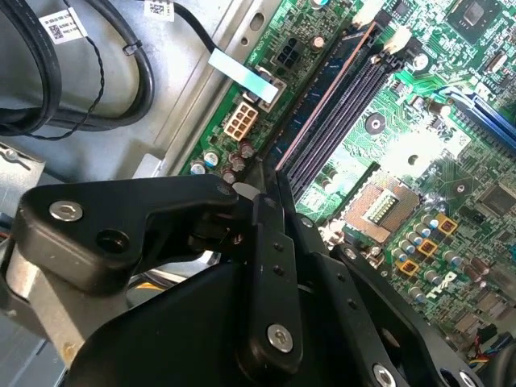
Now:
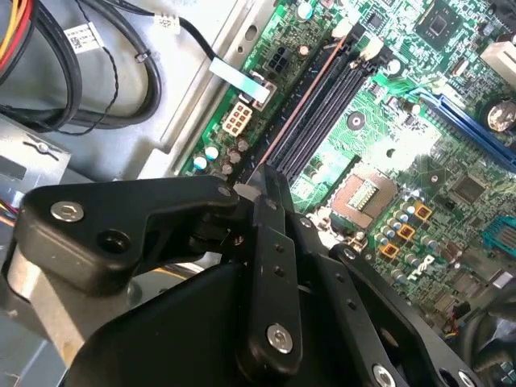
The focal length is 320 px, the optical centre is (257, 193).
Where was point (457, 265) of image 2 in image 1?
[483, 284]
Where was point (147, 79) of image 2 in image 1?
[138, 74]
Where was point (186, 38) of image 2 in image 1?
[182, 27]
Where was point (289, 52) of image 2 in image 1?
[301, 44]
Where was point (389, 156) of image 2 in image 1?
[411, 164]
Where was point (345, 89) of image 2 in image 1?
[364, 87]
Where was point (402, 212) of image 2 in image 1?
[424, 225]
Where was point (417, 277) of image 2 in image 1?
[436, 295]
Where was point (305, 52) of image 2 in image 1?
[321, 44]
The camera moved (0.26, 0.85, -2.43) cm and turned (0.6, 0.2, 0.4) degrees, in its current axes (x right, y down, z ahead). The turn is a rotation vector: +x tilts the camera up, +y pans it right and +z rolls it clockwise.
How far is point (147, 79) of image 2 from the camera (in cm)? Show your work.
In image 1: (138, 74)
Lens distortion: small
With the camera's turn undone = (138, 74) rotated by (-0.6, -0.2, -0.4) degrees = (136, 78)
Parallax in x = 136 - 147 = -11 px
Pixels from centre = 136 - 257 = -121 px
Depth = (focal length · move right - pixels from centre · move ahead) / parallax = (320 · 0.26 - (-121) · (-2.43)) / (-11) = (83.2 - 294.03) / (-11) = -210.83 / (-11) = 19.2 cm
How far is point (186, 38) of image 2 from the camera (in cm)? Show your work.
In image 1: (182, 27)
Lens distortion: small
With the camera's turn undone = (182, 27) rotated by (-0.6, -0.2, -0.4) degrees = (180, 32)
Parallax in x = 180 - 186 = -6 px, too small to triangulate
Estimated depth ≈ 19.3 cm
